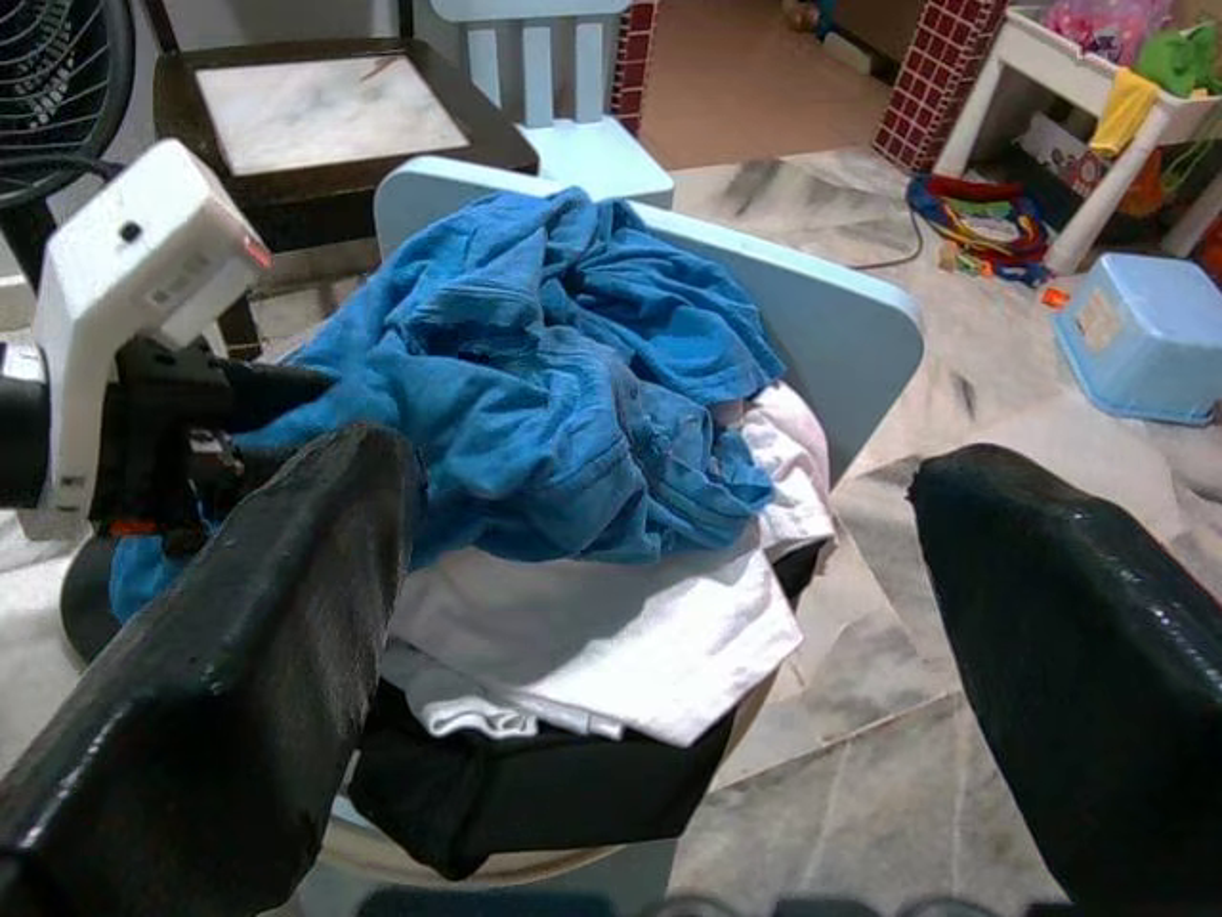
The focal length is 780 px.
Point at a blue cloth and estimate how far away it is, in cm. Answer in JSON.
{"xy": [548, 348], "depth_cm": 33.9}
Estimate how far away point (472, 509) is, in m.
0.318
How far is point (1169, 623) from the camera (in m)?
0.063
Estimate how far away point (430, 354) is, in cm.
33.6
